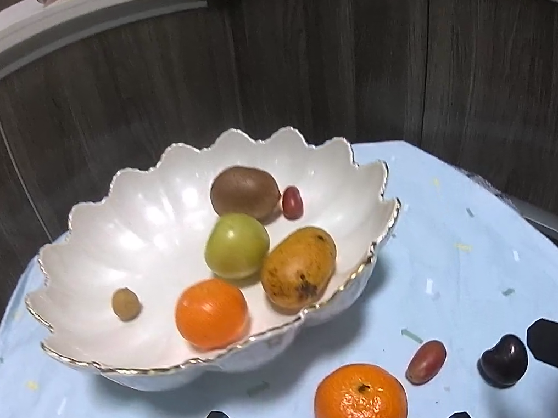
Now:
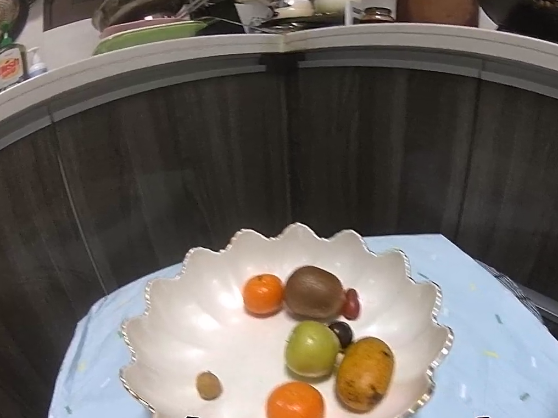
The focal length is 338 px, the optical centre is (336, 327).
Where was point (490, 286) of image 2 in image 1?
[458, 180]
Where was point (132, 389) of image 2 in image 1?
[38, 314]
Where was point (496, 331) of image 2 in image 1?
[467, 225]
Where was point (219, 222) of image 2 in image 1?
hidden
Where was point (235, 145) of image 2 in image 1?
[179, 81]
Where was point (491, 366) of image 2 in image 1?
[463, 259]
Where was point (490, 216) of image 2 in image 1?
[454, 118]
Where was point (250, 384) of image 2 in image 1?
[172, 298]
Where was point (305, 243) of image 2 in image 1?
[240, 149]
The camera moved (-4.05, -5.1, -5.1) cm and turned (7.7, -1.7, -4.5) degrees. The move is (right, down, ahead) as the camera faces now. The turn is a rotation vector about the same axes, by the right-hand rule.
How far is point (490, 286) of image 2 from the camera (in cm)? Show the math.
Match in image 1: (458, 180)
Lens distortion: too large to triangulate
Depth: about 39.9 cm
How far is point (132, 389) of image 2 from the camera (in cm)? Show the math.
Match in image 1: (38, 314)
Lens distortion: too large to triangulate
Depth: about 21.1 cm
